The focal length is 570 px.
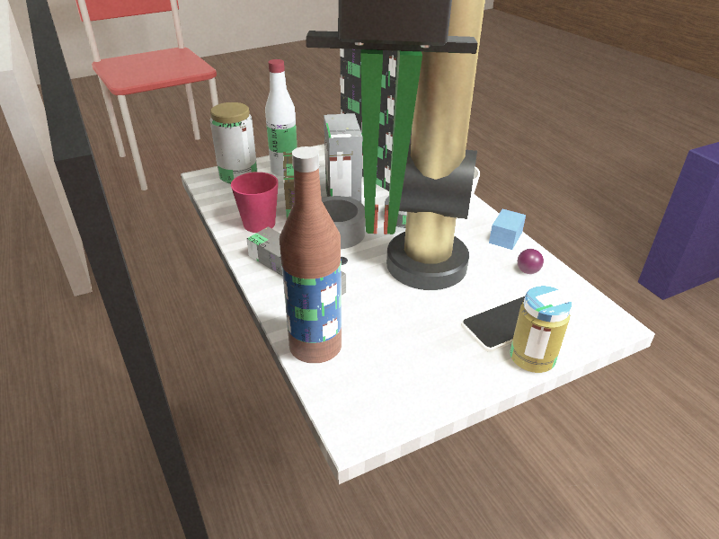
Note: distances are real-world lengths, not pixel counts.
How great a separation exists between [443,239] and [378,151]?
1.069ft

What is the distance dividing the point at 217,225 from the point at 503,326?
0.553 meters

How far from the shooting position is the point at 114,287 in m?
0.387

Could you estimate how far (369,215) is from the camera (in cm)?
36.5

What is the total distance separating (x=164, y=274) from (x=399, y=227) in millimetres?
1278

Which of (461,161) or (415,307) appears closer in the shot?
(461,161)

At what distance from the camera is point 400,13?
283mm

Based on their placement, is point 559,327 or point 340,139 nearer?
point 559,327

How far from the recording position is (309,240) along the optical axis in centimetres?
67.7

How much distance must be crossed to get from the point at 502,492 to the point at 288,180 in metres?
0.929

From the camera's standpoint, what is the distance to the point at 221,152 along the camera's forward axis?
1.145 metres

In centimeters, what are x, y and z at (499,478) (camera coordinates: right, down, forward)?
(35.0, 52.3, 143.4)

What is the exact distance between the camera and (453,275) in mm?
912

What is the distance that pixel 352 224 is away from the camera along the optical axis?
989mm

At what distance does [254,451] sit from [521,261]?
35.83 inches

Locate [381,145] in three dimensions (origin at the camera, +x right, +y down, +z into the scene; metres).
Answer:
(0.043, -0.246, 1.131)

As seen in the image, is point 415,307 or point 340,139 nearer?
point 415,307

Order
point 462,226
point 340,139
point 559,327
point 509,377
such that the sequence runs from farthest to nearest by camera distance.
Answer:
point 462,226 → point 340,139 → point 509,377 → point 559,327

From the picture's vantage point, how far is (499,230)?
1.004m

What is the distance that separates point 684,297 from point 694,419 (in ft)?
1.839

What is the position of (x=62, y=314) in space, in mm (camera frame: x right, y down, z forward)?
(-984, 150, 1899)

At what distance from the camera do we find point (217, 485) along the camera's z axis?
55.58 inches

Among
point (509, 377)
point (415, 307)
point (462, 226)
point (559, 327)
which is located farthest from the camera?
point (462, 226)
